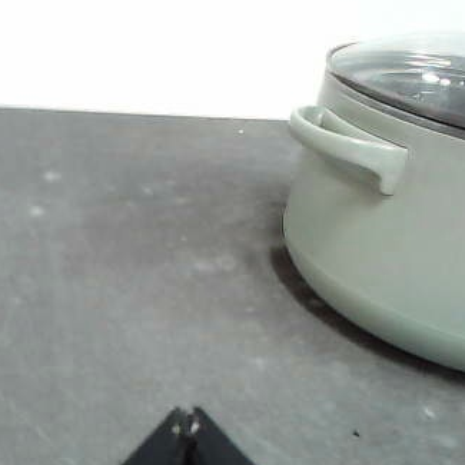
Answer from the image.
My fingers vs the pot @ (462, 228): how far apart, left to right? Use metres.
0.133 metres to the right.
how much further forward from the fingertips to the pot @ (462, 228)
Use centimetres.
Roughly 19.2 centimetres.
